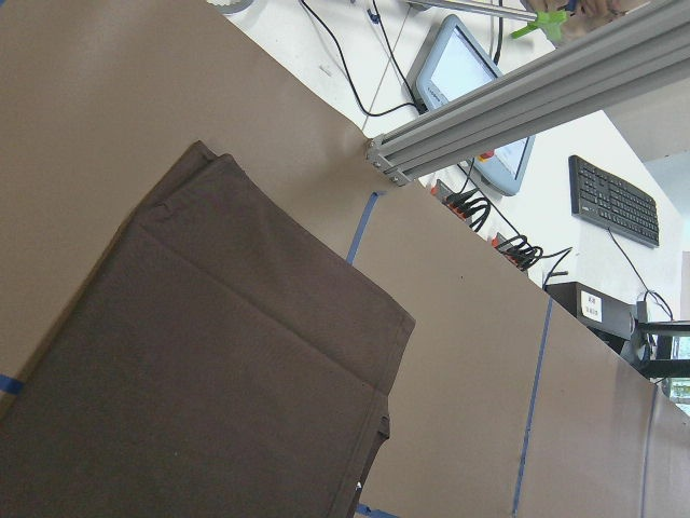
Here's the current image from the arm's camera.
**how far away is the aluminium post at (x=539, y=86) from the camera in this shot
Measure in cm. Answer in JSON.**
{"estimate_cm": 45.2}

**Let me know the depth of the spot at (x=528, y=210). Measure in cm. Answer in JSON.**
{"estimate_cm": 102.3}

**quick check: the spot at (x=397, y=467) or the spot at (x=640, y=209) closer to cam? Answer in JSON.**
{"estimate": "spot at (x=397, y=467)"}

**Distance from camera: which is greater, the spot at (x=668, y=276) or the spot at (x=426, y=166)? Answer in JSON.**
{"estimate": "spot at (x=668, y=276)"}

